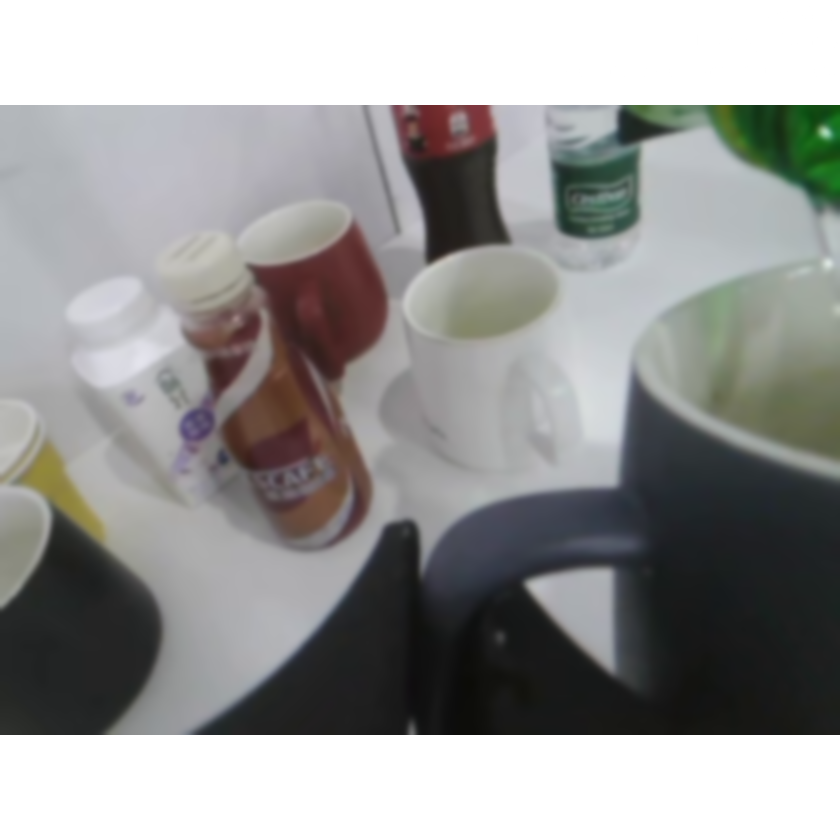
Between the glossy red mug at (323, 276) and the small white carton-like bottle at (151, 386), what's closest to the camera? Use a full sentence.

Of the glossy red mug at (323, 276) and the small white carton-like bottle at (151, 386), the shallower in depth is the small white carton-like bottle.

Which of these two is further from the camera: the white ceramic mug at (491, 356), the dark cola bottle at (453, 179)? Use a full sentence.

Depth comparison of the white ceramic mug at (491, 356) and the dark cola bottle at (453, 179): the farther is the dark cola bottle.

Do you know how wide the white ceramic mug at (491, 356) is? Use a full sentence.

The white ceramic mug at (491, 356) measures 76 mm across.

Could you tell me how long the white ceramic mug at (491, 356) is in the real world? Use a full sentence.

Along its longest axis, the white ceramic mug at (491, 356) measures 119 mm.

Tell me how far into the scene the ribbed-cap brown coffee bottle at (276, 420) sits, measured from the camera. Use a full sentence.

The estimated depth of the ribbed-cap brown coffee bottle at (276, 420) from the camera is 277 mm.

